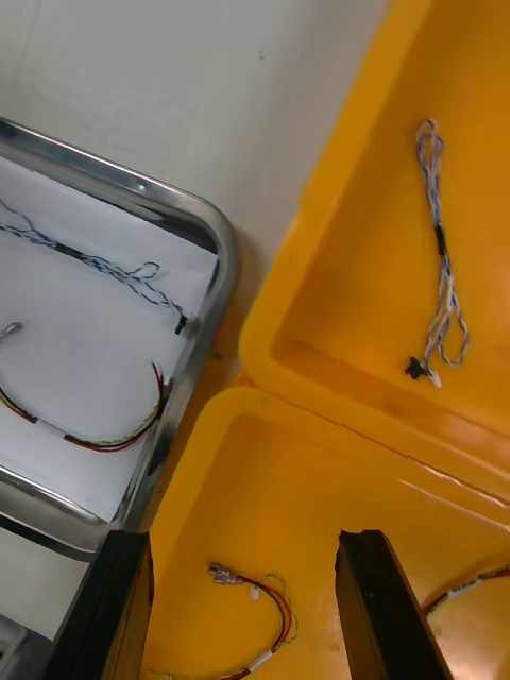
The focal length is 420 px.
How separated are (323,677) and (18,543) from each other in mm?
257

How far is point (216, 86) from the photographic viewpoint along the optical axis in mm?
254

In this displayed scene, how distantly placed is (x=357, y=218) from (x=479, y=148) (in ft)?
0.26

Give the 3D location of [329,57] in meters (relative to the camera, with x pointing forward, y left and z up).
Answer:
(0.245, -0.050, 0.166)

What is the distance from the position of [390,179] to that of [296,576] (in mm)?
277

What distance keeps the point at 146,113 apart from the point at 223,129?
0.05 meters

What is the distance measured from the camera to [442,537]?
28.3 centimetres

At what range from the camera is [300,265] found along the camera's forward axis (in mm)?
202

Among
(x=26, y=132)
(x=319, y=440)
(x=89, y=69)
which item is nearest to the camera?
(x=319, y=440)

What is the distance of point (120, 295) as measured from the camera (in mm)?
281

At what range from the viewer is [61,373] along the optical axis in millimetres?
295

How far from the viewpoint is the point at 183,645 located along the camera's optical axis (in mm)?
323

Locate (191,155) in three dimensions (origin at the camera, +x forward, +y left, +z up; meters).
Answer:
(0.263, 0.034, 0.116)

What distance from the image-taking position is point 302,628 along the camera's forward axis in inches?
12.13

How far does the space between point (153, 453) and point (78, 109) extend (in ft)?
0.74

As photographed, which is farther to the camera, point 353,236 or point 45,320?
point 45,320

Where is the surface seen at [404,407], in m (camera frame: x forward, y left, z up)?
(0.239, -0.090, -0.039)

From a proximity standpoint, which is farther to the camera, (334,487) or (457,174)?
(334,487)

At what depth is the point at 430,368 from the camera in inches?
10.44

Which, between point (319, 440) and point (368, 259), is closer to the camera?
point (319, 440)

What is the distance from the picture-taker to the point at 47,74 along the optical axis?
0.26 m

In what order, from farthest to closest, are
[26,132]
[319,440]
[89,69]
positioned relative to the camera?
[89,69] → [26,132] → [319,440]

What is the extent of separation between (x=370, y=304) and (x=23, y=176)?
0.791ft
